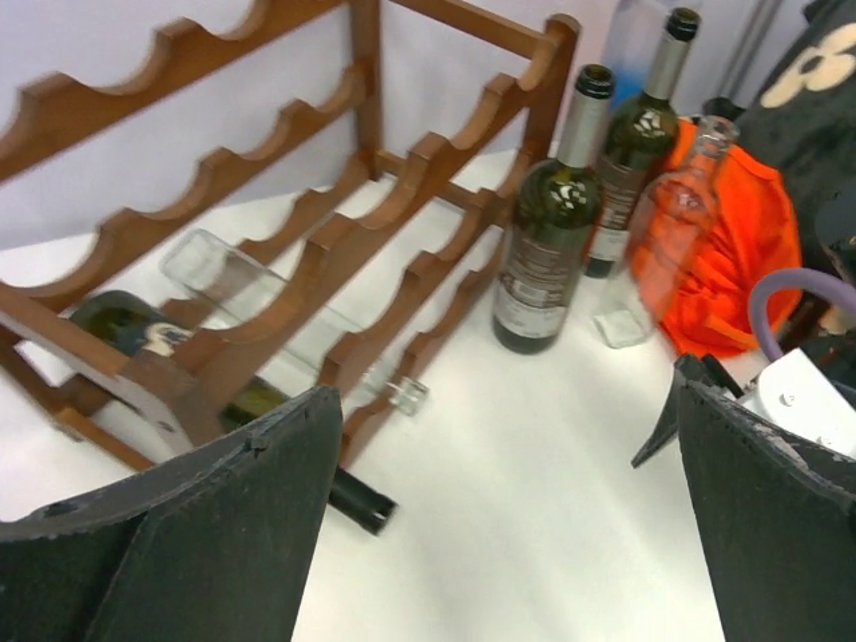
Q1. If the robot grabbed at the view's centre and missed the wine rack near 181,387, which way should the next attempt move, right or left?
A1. left

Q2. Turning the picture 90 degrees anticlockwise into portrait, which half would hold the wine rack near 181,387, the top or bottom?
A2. bottom

